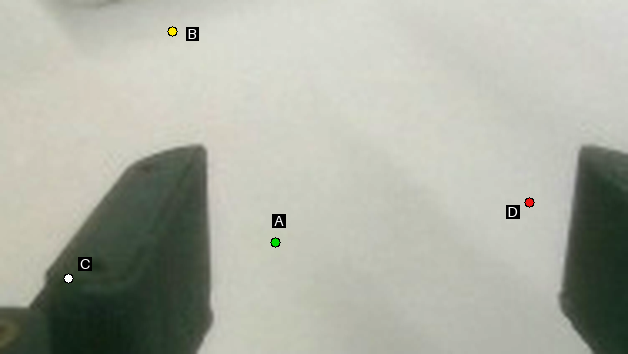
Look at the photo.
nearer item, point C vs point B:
Point C
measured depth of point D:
17.7 centimeters
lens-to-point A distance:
17.7 centimeters
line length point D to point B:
10.8 centimeters
